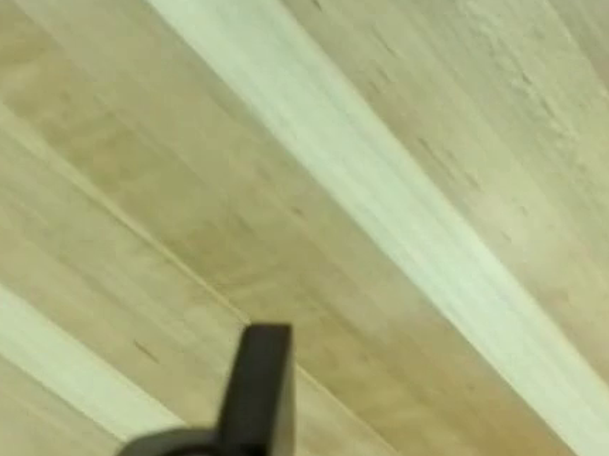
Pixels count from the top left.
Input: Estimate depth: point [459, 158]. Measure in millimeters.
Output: 275 mm from the camera.
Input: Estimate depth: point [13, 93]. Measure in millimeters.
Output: 276 mm from the camera.
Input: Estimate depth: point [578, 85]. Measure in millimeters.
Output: 254 mm from the camera.
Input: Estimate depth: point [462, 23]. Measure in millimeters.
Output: 247 mm from the camera.
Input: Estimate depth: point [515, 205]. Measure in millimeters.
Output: 283 mm from the camera.
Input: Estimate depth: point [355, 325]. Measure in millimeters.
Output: 325 mm from the camera.
